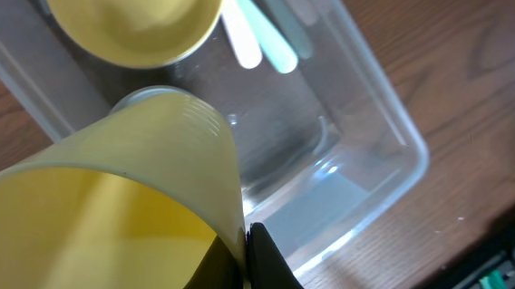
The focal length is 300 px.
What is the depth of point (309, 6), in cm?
27.4
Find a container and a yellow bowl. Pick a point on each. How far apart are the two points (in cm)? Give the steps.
Container: at (332, 150), depth ≈ 29.5 cm
Yellow bowl: at (137, 14), depth ≈ 23.9 cm
Gap across the image ≈ 21.0 cm
Depth gap = 29.5 − 23.9 = 5.6 cm
Total distance = √(gap across the image² + depth gap²) = √(21.0² + 5.6²) = 21.7 cm
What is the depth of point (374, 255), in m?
0.32
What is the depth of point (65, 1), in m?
0.20
